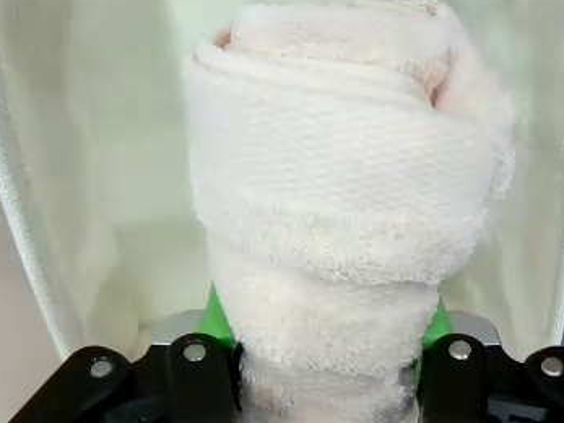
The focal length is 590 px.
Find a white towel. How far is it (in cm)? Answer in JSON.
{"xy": [350, 119], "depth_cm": 9.4}
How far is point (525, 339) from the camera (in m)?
0.287
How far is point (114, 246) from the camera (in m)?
0.303
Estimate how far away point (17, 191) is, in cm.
16.7
